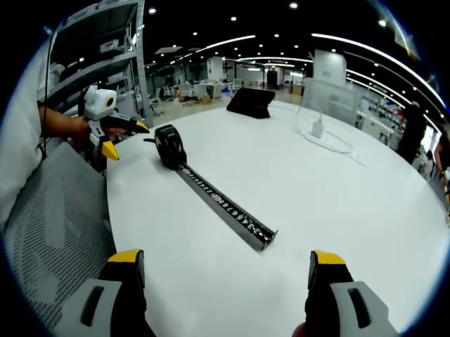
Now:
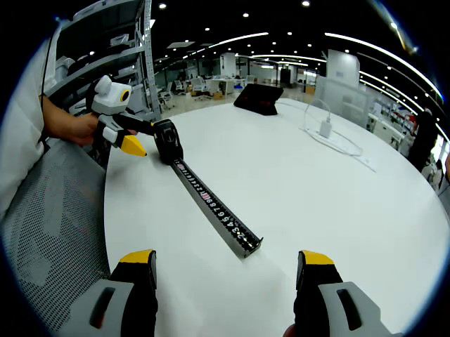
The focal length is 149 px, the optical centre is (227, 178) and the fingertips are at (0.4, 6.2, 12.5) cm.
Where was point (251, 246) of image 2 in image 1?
[267, 239]
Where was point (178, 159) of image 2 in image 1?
[182, 163]
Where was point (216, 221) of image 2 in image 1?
[231, 220]
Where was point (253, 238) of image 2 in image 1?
[268, 232]
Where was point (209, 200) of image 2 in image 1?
[221, 201]
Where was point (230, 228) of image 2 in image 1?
[246, 225]
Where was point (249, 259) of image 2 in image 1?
[265, 251]
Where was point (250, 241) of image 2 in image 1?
[265, 235]
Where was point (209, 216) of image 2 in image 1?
[223, 216]
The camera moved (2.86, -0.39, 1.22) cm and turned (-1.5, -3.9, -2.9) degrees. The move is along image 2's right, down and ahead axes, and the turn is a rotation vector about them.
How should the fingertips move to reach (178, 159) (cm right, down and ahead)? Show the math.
Match in image 1: (182, 163)
Lens distortion: small
With the camera's turn undone = (182, 163) rotated by (1.5, 3.9, 2.9) degrees = (194, 157)
Parallax in x = 194 - 178 = 16 px
Pixels from centre = 194 - 227 = -33 px
Depth = (focal length * move right - pixels from centre * move ahead) / parallax = (149 * 2.86 - (-33) * 1.22) / 16 = (426.14 - (-40.26)) / 16 = 466.4 / 16 = 29.1 cm
Right of the camera ≈ -10.0 cm
Down from the camera ≈ -4.1 cm
From the fingertips = (right, down, depth) - fingertips = (-10.0, -4.1, 29.1) - (0.4, 6.2, 12.5) = (-10.4, -10.3, 16.6) cm
Between the fingers? no
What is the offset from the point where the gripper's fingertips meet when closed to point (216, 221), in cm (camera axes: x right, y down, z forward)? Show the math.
Match in image 1: (231, 220)
Lens distortion: small
With the camera's turn undone = (231, 220) rotated by (1.5, 3.9, 2.9) degrees = (239, 216)
Parallax in x = 239 - 216 = 23 px
Pixels from centre = 239 - 227 = 12 px
Depth = (focal length * move right - pixels from centre * move ahead) / parallax = (149 * 2.86 - 12 * 1.22) / 23 = (426.14 - 14.64) / 23 = 411.5 / 23 = 17.9 cm
Right of the camera ≈ -1.2 cm
Down from the camera ≈ 5.3 cm
From the fingertips = (right, down, depth) - fingertips = (-1.2, 5.3, 17.9) - (0.4, 6.2, 12.5) = (-1.6, -0.9, 5.4) cm
Between the fingers? no
